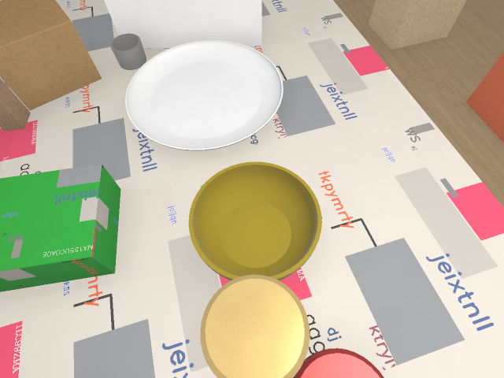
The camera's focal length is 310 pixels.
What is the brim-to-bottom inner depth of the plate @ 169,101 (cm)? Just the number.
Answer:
1.5
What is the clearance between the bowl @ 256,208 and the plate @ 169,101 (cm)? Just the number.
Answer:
5.8
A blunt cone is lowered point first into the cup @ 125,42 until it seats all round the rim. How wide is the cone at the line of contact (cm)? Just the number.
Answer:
4.2
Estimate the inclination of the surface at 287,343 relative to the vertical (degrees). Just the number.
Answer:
90
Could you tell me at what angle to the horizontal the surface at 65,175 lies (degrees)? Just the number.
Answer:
0
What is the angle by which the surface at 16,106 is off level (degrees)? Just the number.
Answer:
90
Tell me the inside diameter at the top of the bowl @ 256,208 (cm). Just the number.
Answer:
12.7
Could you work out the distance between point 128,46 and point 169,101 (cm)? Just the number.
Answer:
14.7
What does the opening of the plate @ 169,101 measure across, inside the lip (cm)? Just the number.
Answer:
22.9
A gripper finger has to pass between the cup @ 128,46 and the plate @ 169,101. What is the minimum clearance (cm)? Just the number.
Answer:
2.0
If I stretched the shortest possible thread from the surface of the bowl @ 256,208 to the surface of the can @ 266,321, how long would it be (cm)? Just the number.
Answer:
0.8
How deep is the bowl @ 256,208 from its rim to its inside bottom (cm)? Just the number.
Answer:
4.5
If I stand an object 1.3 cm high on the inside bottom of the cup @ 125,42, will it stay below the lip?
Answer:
Yes.
